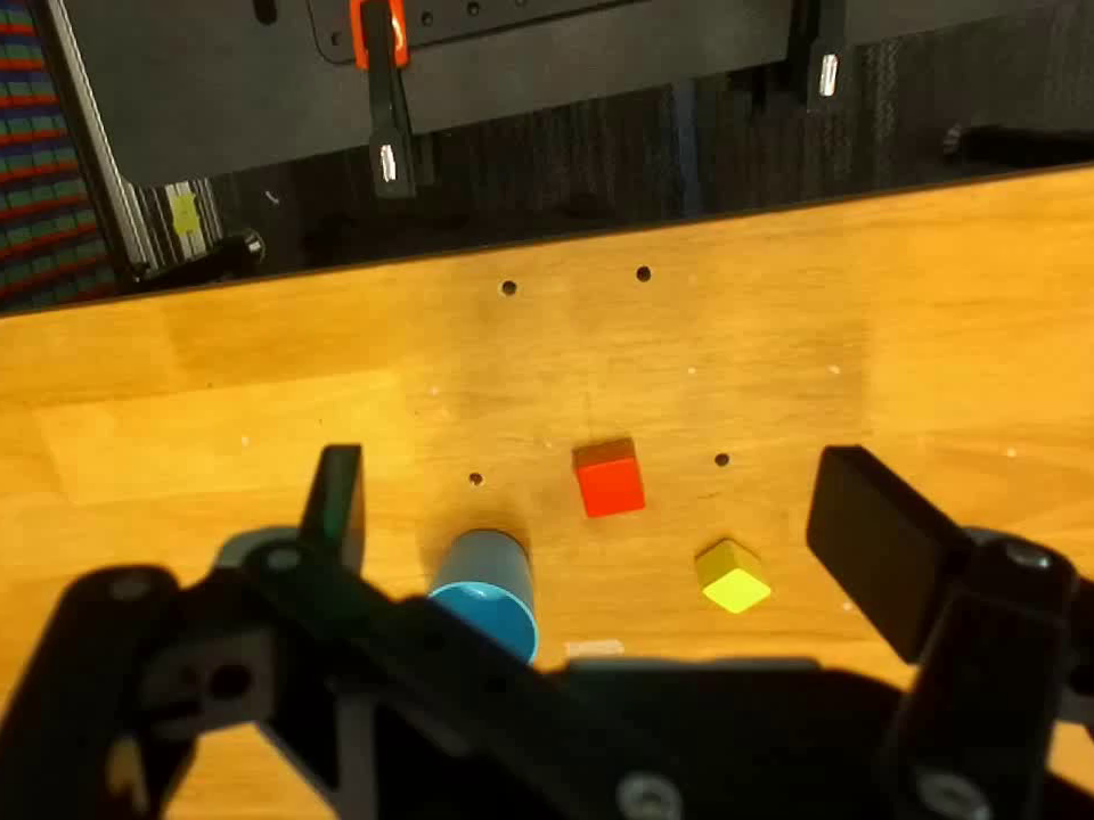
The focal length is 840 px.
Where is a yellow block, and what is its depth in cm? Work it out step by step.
Pixel: (734, 577)
Endpoints: (713, 543), (746, 609)
Apparent span = √((746 - 713)² + (609 - 543)²) = 74 px
Physical span ≈ 4.6 cm
Depth = focal length × physical span / apparent span = 840 × 4.6 / 74 = 52.2 cm
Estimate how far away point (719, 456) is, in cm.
53.5
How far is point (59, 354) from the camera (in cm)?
57.8
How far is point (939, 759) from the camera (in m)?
0.073
